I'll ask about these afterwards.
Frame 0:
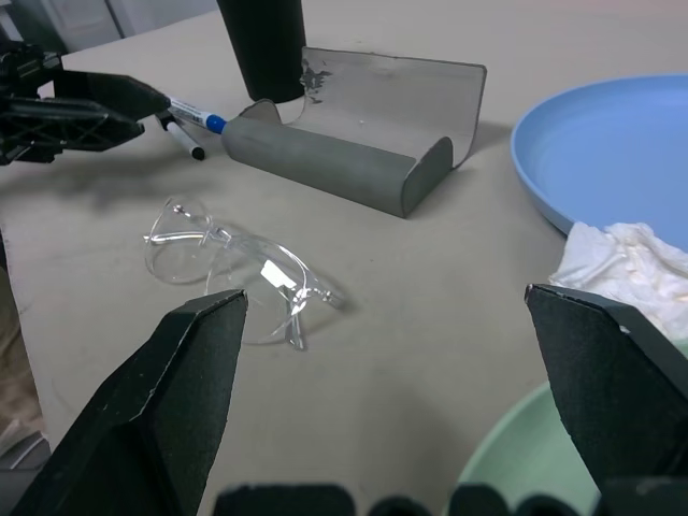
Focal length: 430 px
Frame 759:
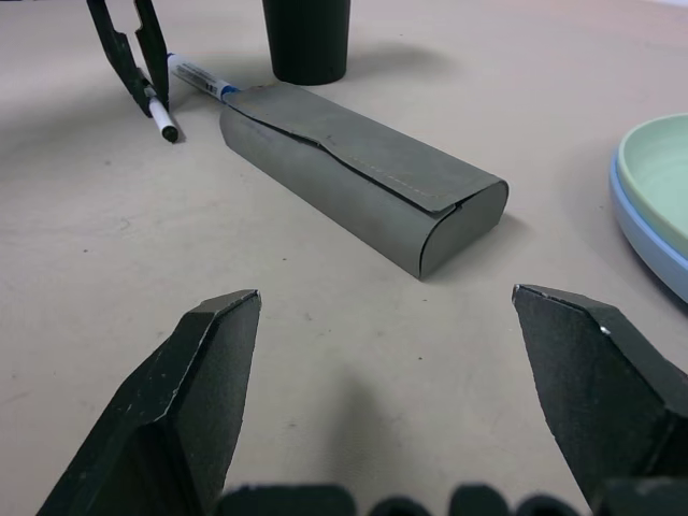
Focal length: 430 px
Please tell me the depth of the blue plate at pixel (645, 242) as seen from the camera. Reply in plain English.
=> That's 0.144 m.
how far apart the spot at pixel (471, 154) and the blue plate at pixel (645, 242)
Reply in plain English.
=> My estimate is 0.100 m.
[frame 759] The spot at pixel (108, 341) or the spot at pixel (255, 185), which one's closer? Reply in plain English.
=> The spot at pixel (108, 341), by the look of it.
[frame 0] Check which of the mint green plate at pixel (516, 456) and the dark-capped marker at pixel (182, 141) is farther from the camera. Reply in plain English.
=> The dark-capped marker is the farther one.
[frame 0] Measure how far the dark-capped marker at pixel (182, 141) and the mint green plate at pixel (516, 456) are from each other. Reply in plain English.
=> My estimate is 0.278 m.
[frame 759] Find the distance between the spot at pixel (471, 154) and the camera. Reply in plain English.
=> About 0.223 m from the camera.
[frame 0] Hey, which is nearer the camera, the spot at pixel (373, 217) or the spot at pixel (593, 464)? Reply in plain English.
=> The spot at pixel (593, 464) is in front.
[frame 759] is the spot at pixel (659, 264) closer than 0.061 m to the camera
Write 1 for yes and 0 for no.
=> 0
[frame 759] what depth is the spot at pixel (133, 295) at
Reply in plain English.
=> Depth: 0.148 m.
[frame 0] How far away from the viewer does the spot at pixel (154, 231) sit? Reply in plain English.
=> Close to 0.238 m.
